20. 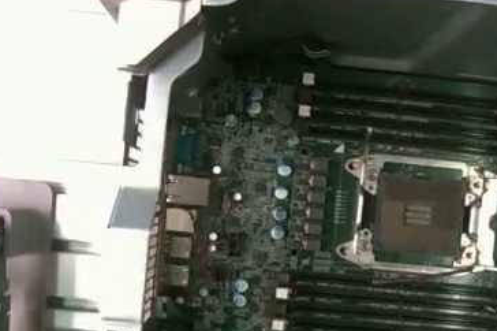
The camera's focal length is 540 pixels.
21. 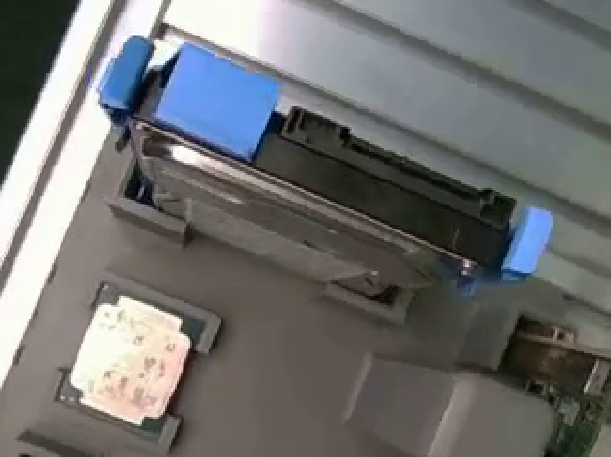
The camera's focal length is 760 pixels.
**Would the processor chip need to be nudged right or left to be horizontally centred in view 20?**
left

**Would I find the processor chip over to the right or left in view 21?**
left

